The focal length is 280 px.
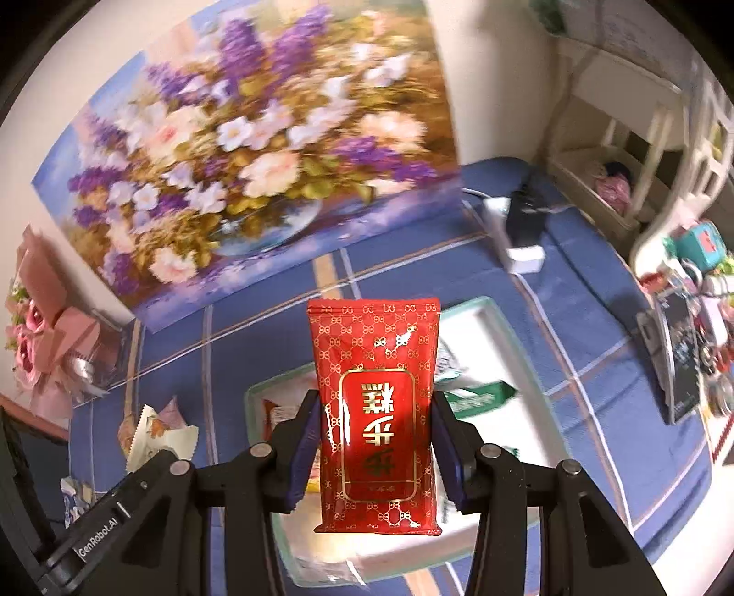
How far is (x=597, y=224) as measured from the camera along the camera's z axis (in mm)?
331

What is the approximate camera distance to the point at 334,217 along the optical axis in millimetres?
364

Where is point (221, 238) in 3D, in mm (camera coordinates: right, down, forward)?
(-208, -116, 340)

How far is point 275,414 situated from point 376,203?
0.296 m

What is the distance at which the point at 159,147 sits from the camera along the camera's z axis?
0.719 feet

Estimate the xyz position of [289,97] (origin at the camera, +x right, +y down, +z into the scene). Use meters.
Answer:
(-0.092, -0.251, 0.232)

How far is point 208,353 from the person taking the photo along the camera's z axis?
0.372 m

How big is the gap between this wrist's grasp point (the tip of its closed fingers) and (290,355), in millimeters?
234

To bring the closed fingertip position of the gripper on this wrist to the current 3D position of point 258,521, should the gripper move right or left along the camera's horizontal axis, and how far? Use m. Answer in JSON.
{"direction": "left", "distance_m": 0.028}

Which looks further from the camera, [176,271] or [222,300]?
[222,300]

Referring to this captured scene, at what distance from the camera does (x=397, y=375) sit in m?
0.115

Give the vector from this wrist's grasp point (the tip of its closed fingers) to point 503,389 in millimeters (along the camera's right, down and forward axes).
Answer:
(115, 23, 96)

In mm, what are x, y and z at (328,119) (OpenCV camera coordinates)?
(-50, -235, 263)

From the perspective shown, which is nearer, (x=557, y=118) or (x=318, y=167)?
(x=318, y=167)

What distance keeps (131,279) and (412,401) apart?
47.4 centimetres

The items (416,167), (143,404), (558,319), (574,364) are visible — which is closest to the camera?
(574,364)

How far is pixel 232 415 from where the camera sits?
31.8 centimetres

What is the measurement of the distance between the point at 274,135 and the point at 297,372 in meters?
0.278

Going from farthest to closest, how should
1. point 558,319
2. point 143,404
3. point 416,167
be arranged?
point 143,404, point 416,167, point 558,319

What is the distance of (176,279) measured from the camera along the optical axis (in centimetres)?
36.2

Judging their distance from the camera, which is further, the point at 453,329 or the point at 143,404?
the point at 143,404

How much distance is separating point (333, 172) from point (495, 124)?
0.328 meters

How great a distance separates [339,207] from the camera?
35.5 centimetres

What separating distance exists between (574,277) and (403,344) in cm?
32.5

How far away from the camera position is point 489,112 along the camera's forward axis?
14.23 inches

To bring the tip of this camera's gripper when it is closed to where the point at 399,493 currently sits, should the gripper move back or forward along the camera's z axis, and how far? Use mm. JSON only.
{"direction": "back", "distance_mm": 26}

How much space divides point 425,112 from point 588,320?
327mm
